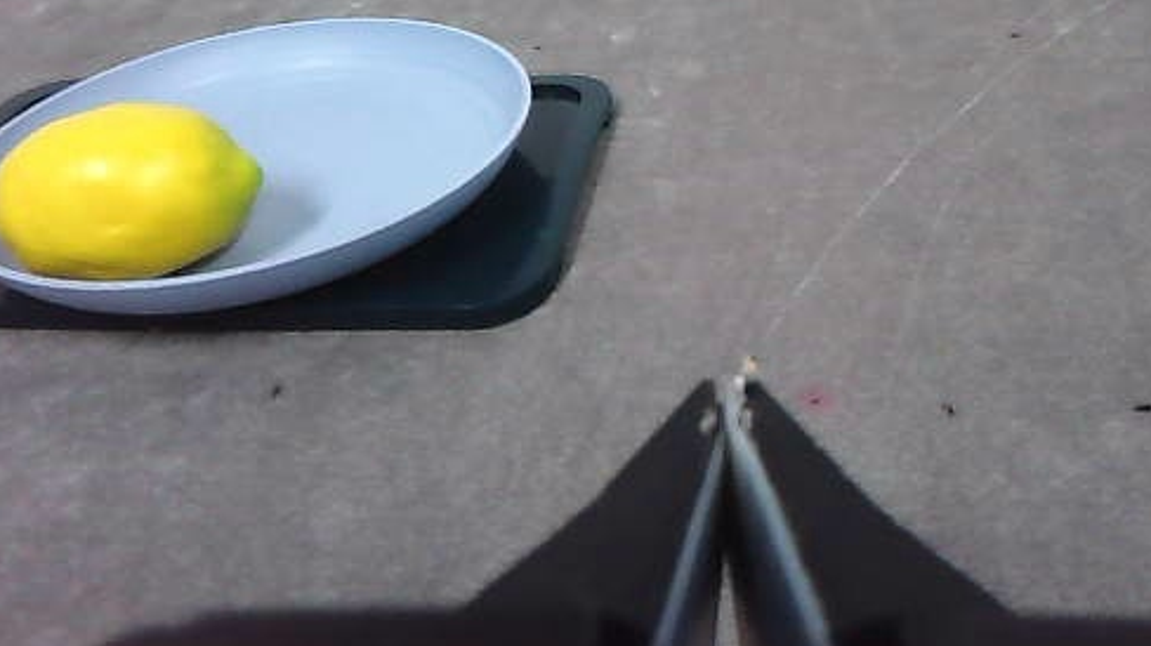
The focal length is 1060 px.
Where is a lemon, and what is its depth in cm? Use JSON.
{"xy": [121, 192], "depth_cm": 32.1}
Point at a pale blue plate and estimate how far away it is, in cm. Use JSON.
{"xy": [383, 123], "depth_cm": 43.0}
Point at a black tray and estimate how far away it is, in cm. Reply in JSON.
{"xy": [491, 262], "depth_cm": 35.4}
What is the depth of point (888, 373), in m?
0.309
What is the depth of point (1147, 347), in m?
0.313
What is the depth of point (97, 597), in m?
0.259
